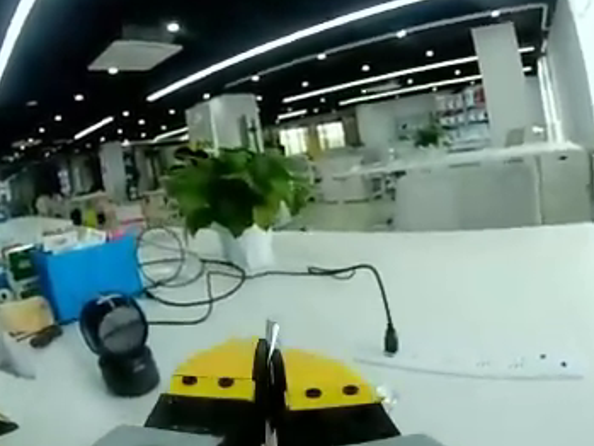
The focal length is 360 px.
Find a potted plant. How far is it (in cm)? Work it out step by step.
Pixel: (237, 198)
Opposite edges: (181, 166), (276, 219)
Size in the image = √((276 - 181)² + (219 - 166)²) = 109 px
Actual size ≈ 26.9 cm
Distance = focal length · actual size / size in the image = 360 · 26.9 / 109 = 88.8 cm
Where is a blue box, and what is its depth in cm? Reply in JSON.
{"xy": [85, 273], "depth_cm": 65.6}
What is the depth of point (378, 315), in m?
0.531
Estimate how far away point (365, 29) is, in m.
4.644
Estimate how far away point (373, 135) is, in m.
4.996
